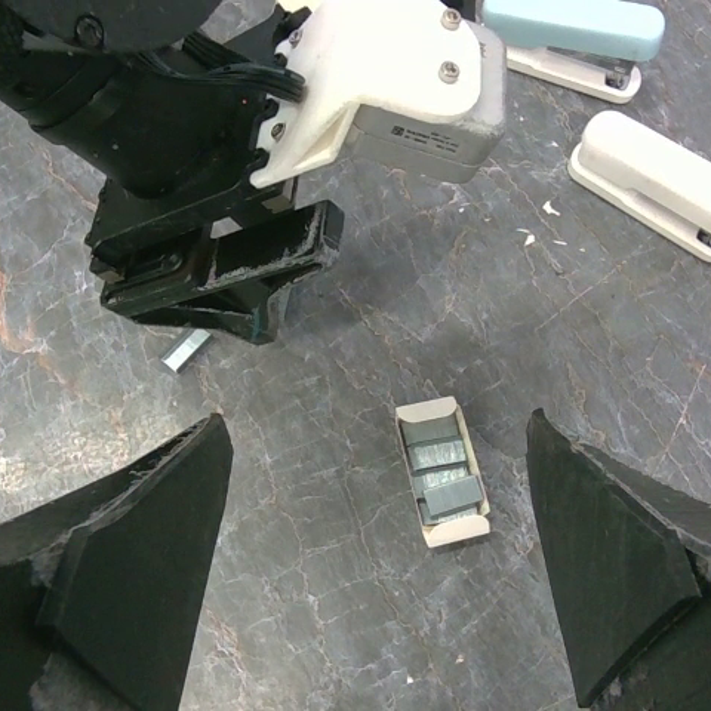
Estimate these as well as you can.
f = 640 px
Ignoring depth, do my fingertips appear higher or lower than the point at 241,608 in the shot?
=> higher
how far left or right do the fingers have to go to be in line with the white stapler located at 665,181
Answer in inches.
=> right: 6.0
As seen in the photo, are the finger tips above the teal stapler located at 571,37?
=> no
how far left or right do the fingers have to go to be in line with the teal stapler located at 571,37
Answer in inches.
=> right: 4.3
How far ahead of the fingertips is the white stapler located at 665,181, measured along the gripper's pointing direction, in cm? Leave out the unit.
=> 20.6
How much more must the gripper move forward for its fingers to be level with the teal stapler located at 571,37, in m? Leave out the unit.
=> 0.295
